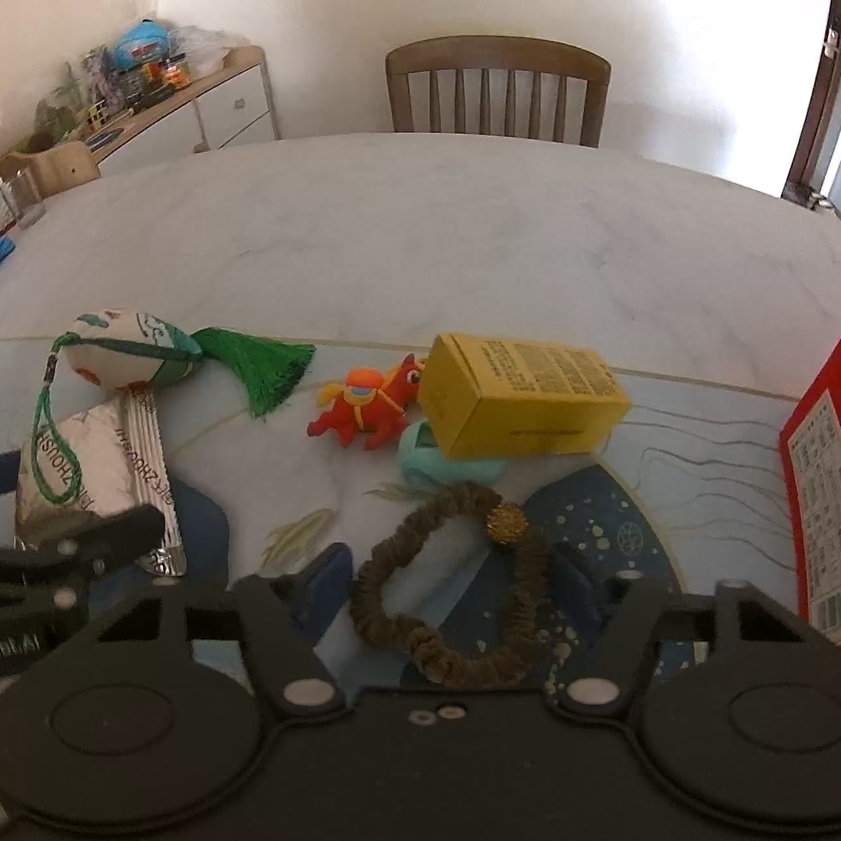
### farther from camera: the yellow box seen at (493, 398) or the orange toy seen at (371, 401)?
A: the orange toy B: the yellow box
A

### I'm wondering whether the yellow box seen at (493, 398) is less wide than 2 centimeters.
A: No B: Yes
A

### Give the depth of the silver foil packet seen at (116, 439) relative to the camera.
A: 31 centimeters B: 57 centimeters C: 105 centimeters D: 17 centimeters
D

